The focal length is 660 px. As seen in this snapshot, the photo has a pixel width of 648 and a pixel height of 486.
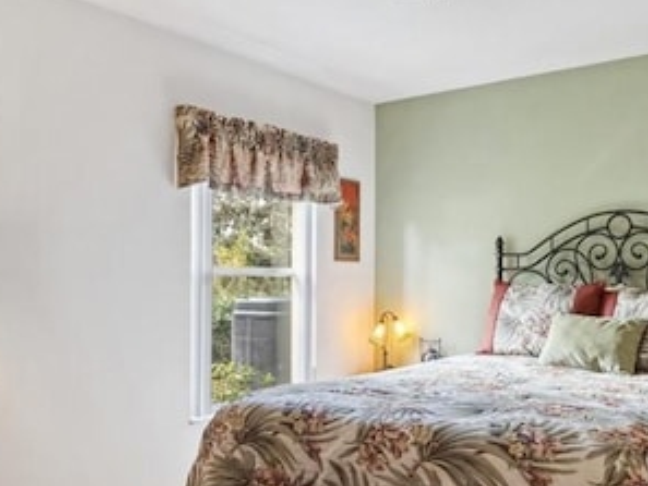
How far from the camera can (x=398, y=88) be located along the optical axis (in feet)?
14.9

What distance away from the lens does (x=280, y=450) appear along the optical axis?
7.15ft

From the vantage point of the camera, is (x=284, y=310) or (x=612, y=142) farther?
(x=284, y=310)

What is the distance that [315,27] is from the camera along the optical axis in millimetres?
3546

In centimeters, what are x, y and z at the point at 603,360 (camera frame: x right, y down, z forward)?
(131, 55, 287)

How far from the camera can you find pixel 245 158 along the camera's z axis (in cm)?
386

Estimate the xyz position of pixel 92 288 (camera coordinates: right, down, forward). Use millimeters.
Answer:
(-1051, 227, 3381)

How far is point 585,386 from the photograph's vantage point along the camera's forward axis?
2445 mm

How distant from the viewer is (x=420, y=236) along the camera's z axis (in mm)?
4629

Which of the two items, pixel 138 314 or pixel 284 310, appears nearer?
pixel 138 314

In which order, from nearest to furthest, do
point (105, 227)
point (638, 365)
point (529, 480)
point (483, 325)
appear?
1. point (529, 480)
2. point (638, 365)
3. point (105, 227)
4. point (483, 325)

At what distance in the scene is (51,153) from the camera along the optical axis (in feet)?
10.8

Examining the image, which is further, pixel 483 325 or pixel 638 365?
pixel 483 325

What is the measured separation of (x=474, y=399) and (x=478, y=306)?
6.86 feet

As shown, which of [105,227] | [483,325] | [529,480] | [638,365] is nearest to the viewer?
[529,480]

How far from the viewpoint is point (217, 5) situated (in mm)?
3359

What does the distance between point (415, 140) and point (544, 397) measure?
111 inches

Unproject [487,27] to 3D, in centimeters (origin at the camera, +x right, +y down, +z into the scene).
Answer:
(85, -111, 335)

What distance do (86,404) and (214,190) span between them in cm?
127

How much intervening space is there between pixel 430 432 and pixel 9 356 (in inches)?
79.8

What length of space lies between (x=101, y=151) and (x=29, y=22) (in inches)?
23.6

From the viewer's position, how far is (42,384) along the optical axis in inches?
126

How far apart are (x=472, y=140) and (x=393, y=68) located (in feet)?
2.36
